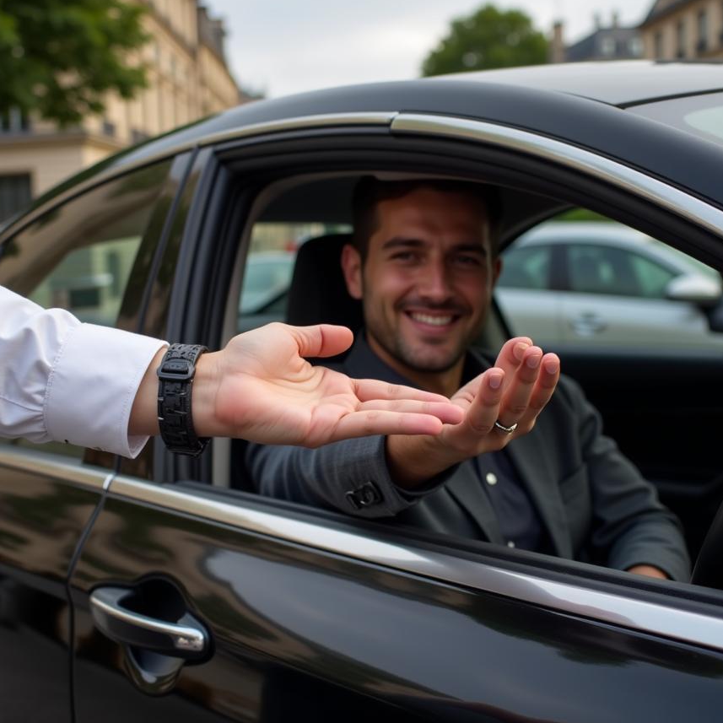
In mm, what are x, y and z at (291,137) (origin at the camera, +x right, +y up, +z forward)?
(-113, 359, 1520)

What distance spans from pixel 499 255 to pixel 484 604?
138 cm

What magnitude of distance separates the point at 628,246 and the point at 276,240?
8.88ft

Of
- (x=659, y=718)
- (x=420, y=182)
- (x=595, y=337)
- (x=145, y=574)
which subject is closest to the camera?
(x=659, y=718)

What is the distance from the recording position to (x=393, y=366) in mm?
1898

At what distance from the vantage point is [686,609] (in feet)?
3.35

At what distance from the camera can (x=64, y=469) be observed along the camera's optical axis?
1646 mm

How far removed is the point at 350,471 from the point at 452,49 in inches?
1968

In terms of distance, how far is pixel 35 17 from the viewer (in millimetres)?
15134

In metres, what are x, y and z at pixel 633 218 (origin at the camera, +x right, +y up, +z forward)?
(0.32, 0.17, 1.14)

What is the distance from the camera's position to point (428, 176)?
1631 millimetres

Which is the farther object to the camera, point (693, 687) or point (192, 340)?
point (192, 340)

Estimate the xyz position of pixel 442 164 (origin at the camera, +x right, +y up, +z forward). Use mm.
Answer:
(116, 281, 1359)

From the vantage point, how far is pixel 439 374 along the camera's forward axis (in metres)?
1.93

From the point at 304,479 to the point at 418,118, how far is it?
57cm

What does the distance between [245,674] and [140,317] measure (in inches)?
26.5

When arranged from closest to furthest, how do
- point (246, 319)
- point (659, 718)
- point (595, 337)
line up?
point (659, 718), point (246, 319), point (595, 337)

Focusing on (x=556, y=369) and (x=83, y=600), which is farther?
(x=83, y=600)

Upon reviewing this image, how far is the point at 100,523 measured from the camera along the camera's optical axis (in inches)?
59.7

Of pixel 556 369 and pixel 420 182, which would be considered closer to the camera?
pixel 556 369

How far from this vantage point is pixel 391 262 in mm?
1904

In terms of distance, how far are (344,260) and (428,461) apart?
91cm

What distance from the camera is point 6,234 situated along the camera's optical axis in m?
2.08
